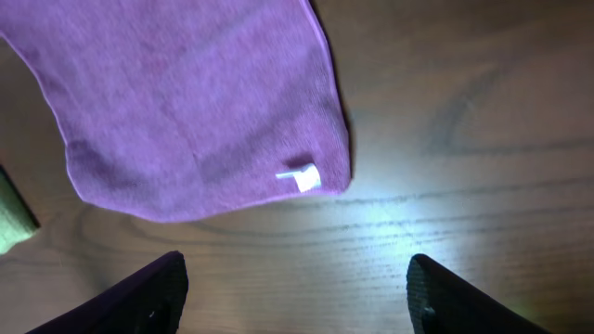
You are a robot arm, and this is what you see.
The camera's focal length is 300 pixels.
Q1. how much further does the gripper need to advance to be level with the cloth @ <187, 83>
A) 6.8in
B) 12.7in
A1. A

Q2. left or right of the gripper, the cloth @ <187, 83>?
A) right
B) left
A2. B

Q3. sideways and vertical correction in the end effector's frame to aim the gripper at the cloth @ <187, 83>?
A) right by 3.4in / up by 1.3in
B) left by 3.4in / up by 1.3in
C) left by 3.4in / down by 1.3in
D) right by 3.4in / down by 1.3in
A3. B

